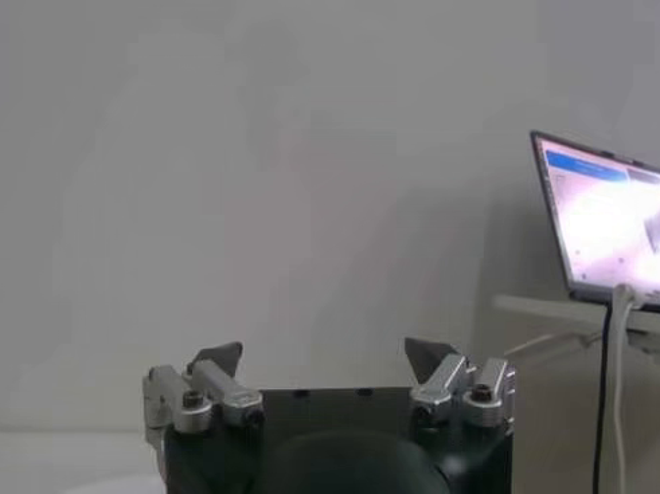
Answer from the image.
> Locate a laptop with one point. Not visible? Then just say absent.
x=640, y=240
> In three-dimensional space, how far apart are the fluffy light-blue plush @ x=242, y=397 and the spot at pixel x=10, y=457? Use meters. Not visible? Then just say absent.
absent
